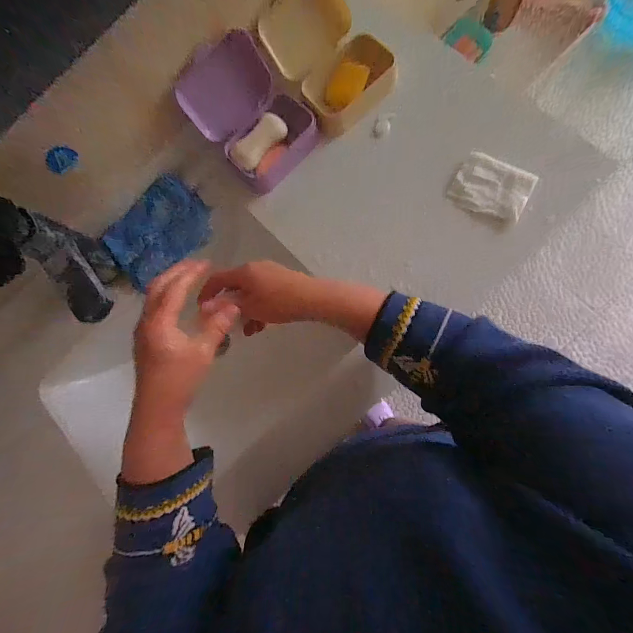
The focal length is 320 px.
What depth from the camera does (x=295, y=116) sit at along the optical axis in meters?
0.473

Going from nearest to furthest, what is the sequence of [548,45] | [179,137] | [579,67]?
[179,137]
[548,45]
[579,67]

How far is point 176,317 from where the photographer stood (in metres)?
0.285

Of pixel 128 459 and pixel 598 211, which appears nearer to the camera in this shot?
pixel 128 459

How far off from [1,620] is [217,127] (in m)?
0.809

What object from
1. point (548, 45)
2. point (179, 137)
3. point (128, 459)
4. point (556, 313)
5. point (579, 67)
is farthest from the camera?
point (579, 67)

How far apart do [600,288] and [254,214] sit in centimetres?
129.9

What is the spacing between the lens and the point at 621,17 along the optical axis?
1.235 m

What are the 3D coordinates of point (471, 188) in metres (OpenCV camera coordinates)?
(0.210, -0.174, 0.436)

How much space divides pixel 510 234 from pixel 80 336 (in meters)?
0.687

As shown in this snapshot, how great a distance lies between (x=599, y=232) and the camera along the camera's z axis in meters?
1.194

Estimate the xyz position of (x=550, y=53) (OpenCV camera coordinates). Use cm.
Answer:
(55.3, -62.1, 75.9)

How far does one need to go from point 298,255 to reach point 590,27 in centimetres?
86.8

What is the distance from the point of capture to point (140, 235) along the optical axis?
495 mm

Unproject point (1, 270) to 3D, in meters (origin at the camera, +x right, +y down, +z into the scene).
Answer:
(-0.340, -0.049, 0.347)

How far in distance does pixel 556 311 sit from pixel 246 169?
1201 mm

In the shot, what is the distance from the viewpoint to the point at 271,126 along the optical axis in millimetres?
476

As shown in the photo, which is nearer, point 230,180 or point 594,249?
point 230,180

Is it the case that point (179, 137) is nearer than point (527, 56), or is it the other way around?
point (179, 137)

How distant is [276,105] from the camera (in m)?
0.477

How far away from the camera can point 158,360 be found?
0.282m

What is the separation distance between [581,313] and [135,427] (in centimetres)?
140.6

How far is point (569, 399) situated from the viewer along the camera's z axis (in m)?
0.228
